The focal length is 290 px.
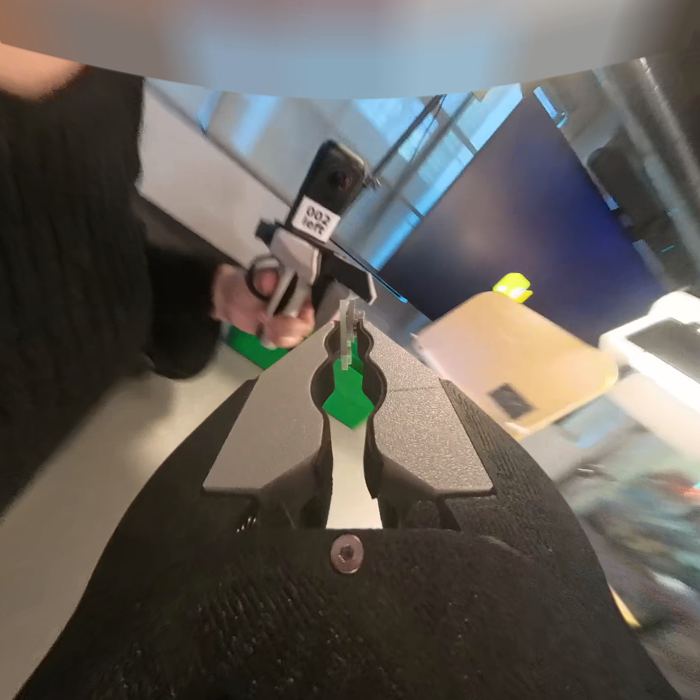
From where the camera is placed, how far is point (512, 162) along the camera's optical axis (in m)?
1.317

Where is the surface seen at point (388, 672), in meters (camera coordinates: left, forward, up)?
(-0.005, 0.039, -0.042)

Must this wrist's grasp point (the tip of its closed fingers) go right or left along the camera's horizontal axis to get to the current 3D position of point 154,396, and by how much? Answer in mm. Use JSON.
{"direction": "left", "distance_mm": 215}

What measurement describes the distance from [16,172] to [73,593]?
0.237 meters

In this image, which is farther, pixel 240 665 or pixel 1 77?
pixel 1 77

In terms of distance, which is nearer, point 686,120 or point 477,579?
point 477,579

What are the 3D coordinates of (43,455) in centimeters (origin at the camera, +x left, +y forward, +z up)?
(18.1, 17.4, -6.2)

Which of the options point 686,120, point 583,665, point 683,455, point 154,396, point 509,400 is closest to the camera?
point 583,665

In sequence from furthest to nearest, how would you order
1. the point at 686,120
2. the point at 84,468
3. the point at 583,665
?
the point at 686,120 > the point at 84,468 > the point at 583,665

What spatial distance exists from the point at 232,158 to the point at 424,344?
2.670 meters

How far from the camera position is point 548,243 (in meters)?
1.485

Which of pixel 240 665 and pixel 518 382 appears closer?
pixel 240 665

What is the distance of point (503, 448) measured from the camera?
73 millimetres

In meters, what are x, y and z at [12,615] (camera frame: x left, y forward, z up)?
(0.187, 0.163, -0.148)

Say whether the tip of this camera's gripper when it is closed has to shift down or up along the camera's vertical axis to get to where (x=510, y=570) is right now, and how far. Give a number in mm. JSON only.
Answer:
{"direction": "down", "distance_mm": 49}

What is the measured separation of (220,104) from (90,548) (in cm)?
309.0

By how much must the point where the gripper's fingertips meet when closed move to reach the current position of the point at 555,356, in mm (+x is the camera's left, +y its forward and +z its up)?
(-361, 363, -24)

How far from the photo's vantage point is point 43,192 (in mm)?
136

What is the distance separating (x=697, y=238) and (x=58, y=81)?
378.1cm

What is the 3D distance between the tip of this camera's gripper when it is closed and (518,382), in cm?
48.2

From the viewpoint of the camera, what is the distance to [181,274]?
0.939ft

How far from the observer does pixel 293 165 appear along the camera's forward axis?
2.559 m

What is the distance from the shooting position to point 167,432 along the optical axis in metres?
0.303

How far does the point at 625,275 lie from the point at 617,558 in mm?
4284

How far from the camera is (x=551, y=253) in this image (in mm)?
1512

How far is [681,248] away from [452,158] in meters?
1.845

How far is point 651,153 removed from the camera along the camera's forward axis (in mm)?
2086
